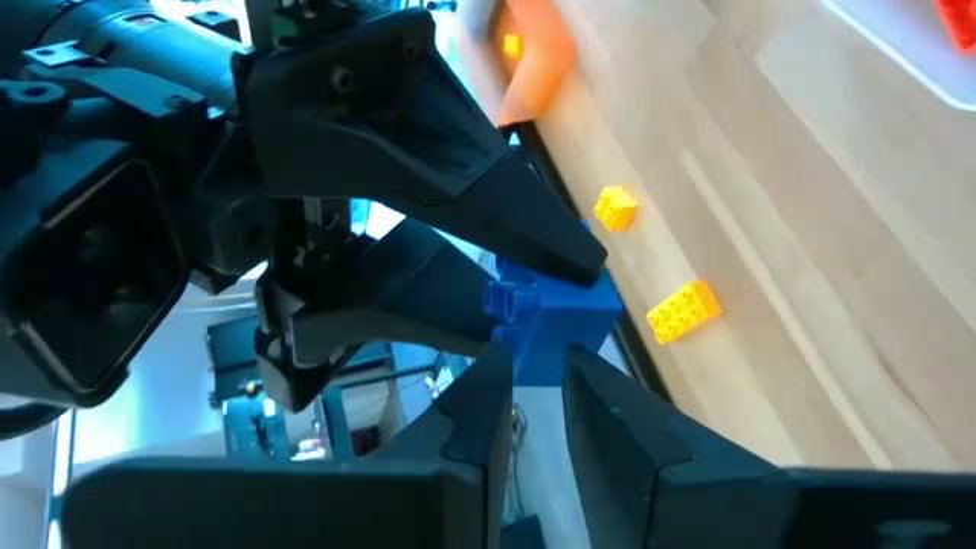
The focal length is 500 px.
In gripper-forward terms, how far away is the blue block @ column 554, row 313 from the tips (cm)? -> 0.9 centimetres
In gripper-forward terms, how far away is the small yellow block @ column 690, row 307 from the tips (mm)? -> 289 millimetres
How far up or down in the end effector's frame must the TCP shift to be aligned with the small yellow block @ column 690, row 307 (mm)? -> 109 millimetres down
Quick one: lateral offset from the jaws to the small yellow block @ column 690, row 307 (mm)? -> 157 millimetres right
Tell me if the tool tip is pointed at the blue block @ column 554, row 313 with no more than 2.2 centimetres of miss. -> yes
